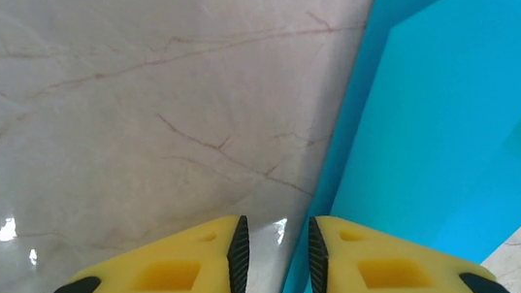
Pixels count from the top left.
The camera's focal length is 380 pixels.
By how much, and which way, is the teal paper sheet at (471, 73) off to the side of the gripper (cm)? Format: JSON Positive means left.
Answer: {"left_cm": -5.6}
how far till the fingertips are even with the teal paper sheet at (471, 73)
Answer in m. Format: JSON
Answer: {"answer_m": 0.032}
